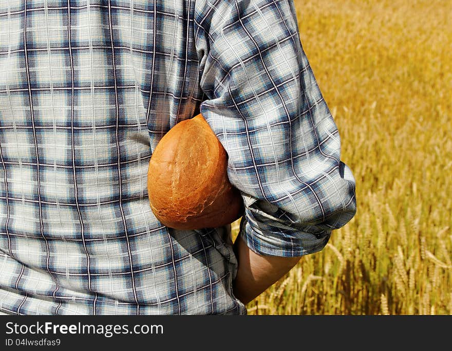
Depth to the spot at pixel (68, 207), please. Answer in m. 1.23
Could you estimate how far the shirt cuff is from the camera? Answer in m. 1.26
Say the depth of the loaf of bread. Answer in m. 1.21
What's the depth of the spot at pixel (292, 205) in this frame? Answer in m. 1.19
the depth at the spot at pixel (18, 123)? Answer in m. 1.21
